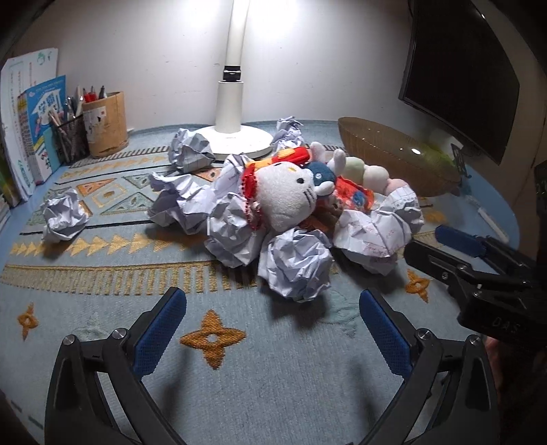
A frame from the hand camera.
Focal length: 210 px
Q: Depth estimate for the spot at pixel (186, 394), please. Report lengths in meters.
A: 0.093
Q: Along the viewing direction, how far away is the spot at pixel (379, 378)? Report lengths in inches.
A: 4.3
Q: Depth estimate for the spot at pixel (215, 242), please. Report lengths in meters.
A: 0.166
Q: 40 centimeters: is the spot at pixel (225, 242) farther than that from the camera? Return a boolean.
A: false
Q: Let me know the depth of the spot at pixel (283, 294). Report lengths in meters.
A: 0.136
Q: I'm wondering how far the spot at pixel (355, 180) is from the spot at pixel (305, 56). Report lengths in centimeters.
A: 31.6
